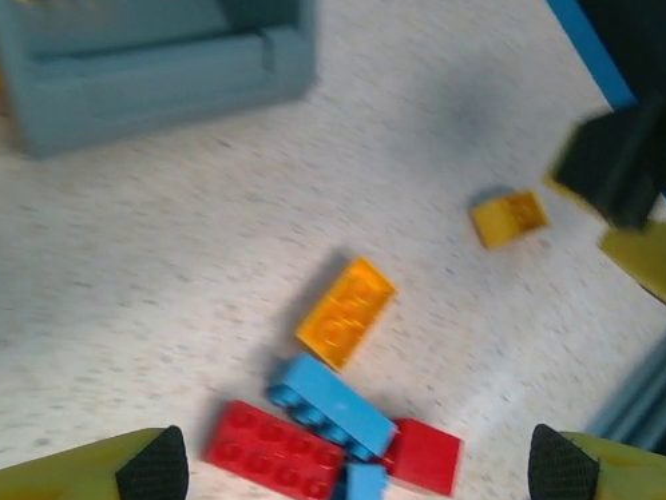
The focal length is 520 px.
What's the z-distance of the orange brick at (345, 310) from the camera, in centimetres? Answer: 29.2 cm
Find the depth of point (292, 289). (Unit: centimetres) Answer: 30.4 cm
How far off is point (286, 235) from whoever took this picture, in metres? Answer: 0.313 m
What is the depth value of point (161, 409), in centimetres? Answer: 25.4 cm
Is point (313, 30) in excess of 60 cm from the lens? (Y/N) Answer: N
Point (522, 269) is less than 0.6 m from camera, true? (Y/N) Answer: Y
